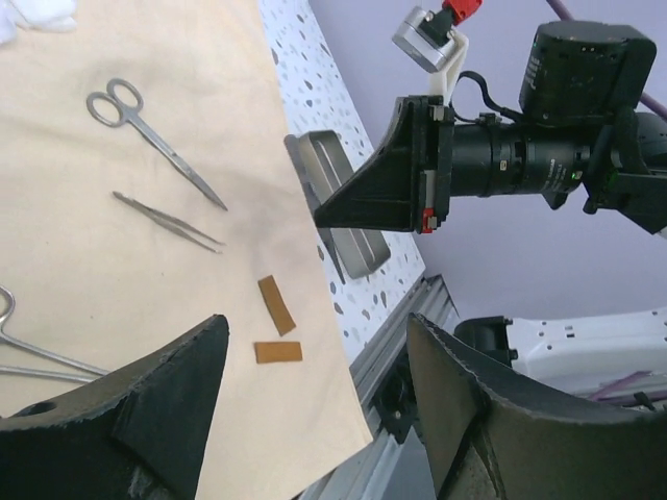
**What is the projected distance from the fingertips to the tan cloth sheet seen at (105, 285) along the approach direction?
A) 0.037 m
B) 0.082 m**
B)

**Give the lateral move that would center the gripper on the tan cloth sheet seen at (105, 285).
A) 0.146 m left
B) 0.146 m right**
A)

